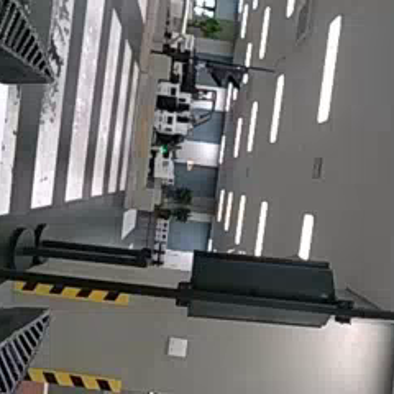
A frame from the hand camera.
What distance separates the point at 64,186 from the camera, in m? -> I'd say 3.200 m.
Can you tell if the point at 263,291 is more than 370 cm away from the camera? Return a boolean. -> false
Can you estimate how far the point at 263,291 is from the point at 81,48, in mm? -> It comes to 2730 mm.
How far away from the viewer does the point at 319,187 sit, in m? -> About 4.254 m from the camera.
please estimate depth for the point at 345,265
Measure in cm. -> Looks like 341.6 cm.
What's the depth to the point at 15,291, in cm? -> About 232.7 cm.
